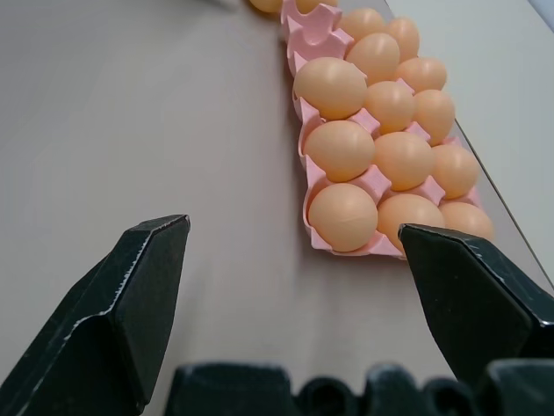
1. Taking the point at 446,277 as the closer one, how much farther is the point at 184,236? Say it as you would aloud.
Two centimetres
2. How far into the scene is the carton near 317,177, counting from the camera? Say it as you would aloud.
Twenty centimetres
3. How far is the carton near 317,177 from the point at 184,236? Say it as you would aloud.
Twelve centimetres
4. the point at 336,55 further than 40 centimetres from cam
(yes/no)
No
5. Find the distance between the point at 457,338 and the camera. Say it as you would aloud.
Eight centimetres
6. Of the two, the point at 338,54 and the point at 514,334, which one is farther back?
The point at 338,54
